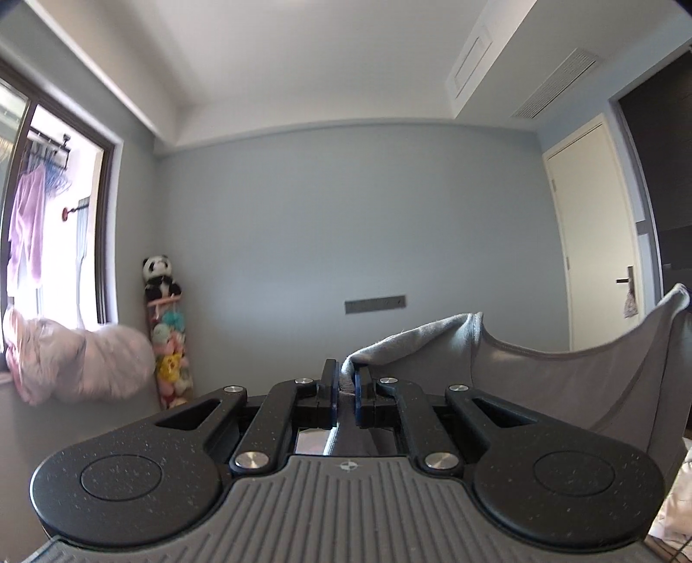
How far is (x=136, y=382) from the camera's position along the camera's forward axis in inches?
57.65

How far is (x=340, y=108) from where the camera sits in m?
2.142

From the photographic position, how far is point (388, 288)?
7.079 ft

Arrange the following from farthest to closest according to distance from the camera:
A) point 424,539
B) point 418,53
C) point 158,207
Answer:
point 158,207
point 418,53
point 424,539

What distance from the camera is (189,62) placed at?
1585 millimetres

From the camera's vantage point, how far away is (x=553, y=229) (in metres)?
2.258

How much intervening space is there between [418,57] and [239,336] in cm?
234.5

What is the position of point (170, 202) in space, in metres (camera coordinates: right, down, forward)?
(-1.311, -0.630, 2.098)

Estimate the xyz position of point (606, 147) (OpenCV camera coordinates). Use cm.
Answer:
(183.0, -98.5, 155.5)

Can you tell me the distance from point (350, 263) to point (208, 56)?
1753 mm

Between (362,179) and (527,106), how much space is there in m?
1.482

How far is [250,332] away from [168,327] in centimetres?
56.2

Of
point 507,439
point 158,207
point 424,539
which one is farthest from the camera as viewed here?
point 158,207

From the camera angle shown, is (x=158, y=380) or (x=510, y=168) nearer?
(x=158, y=380)

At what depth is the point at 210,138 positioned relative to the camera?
82.02 inches

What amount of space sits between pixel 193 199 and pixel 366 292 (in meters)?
1.417

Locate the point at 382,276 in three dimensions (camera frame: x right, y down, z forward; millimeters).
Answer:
(246, -74, 2162)

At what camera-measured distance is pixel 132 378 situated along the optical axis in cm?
143.3

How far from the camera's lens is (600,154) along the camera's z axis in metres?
1.638

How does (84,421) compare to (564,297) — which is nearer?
(84,421)

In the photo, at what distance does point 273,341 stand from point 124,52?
2167 millimetres

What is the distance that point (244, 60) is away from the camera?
170.6 centimetres

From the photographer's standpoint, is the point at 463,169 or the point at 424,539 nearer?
the point at 424,539
